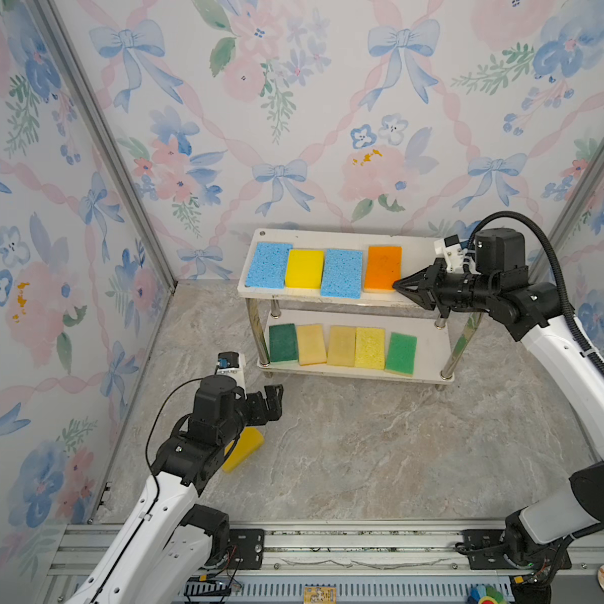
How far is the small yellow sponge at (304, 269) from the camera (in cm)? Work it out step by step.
Actual size ≈ 7.4 cm
Endpoints: (285, 269), (322, 269)
Size in the image = 322 - 285 = 37 px
Focal length ≈ 380 px
Distance = focal length × actual size / size in the image = 380 × 7.4 / 37 = 76.0 cm
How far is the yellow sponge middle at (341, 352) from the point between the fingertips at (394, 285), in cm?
30.3
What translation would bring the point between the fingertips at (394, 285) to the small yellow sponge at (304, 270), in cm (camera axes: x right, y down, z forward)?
-17.5, -3.3, 2.8
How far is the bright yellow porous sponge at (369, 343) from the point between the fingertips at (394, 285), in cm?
29.4
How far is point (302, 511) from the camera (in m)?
0.805
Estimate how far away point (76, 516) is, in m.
0.800
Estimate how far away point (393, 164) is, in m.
0.962
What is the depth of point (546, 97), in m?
0.843
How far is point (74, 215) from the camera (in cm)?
80.9
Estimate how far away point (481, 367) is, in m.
1.036
